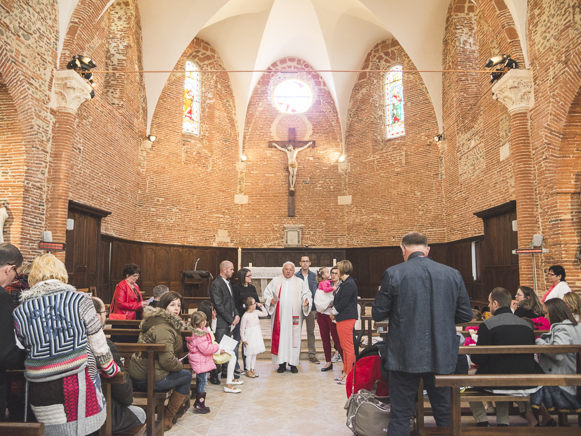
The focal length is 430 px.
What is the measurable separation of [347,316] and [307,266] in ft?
4.57

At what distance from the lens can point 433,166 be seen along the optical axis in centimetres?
1448

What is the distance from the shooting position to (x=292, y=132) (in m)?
17.0

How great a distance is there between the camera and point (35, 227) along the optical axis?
8320mm

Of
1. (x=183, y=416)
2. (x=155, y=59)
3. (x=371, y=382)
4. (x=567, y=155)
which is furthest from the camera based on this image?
(x=155, y=59)

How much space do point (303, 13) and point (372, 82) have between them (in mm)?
3568

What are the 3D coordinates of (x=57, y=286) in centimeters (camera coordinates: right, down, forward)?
(-135, 40, 253)

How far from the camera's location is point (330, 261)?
16.4 meters

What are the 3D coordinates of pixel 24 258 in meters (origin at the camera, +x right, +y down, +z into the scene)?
(-4.75, 0.72, 7.78)

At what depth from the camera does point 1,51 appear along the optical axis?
719cm

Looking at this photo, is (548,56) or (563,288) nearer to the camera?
(563,288)

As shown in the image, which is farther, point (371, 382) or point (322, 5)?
point (322, 5)

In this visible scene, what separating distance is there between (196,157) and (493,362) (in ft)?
44.6

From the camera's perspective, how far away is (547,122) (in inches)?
307

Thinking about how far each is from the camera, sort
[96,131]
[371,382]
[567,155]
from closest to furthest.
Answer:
[371,382] → [567,155] → [96,131]

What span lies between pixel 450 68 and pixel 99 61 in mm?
9984

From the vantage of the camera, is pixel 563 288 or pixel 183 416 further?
pixel 563 288

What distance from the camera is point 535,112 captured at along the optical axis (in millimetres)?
8268

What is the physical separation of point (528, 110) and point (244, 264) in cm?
1086

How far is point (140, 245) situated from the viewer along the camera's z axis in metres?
14.0

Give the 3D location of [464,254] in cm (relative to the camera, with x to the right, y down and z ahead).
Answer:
(490, 103, 1216)

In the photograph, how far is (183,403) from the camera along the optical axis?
14.4 ft

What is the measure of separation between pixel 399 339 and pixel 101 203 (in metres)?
10.4
